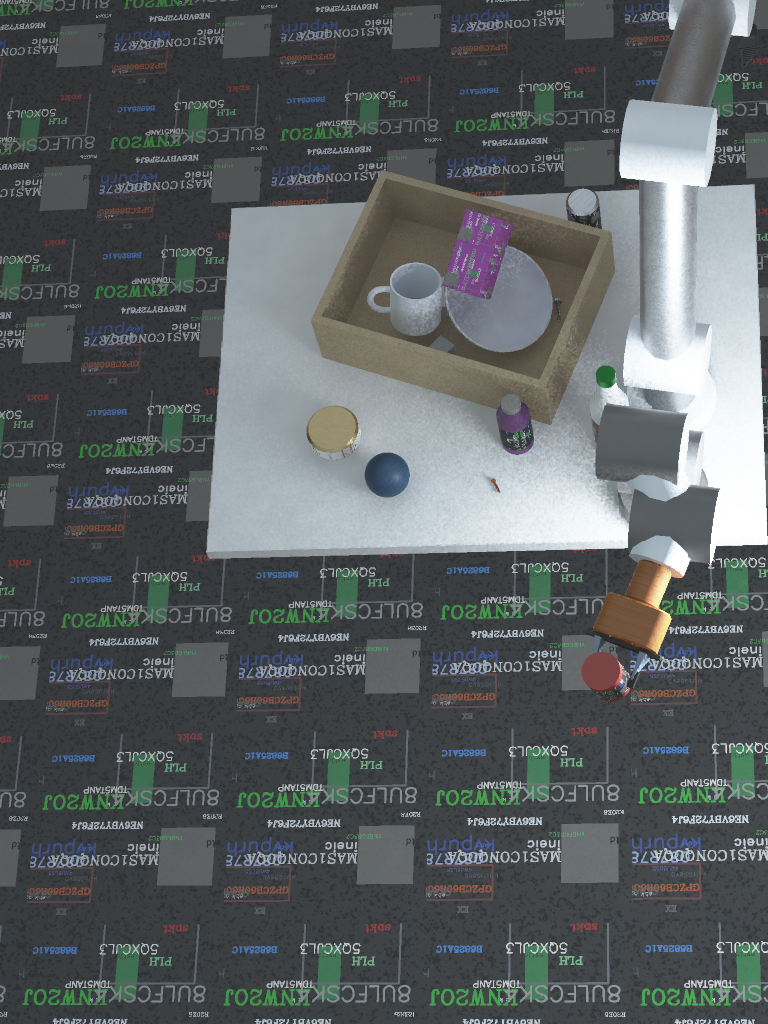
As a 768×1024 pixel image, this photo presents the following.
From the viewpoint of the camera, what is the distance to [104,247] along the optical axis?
206.19 inches

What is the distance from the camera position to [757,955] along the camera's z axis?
4.375 metres

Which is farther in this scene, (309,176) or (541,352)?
(309,176)

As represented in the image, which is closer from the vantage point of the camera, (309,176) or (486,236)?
(486,236)

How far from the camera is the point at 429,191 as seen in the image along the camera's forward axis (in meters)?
3.987

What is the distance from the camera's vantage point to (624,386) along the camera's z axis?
3911 mm

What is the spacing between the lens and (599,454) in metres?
3.406

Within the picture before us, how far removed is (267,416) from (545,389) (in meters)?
0.477

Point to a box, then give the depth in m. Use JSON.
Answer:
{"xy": [478, 254], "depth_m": 3.857}

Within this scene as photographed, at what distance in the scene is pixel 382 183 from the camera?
13.128 feet

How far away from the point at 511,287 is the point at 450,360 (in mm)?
230

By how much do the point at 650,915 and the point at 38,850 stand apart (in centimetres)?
116.4

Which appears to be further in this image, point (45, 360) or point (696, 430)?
point (45, 360)

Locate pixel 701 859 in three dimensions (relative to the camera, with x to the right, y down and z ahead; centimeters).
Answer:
(58.0, 63.4, 446.7)

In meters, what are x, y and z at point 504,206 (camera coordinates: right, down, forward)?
(0.194, -0.493, 3.949)

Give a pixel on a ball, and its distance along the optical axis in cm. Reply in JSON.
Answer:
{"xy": [387, 474], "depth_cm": 382.4}

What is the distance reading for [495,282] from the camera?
12.900ft

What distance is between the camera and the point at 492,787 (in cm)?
458.3

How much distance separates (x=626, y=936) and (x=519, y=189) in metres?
1.630
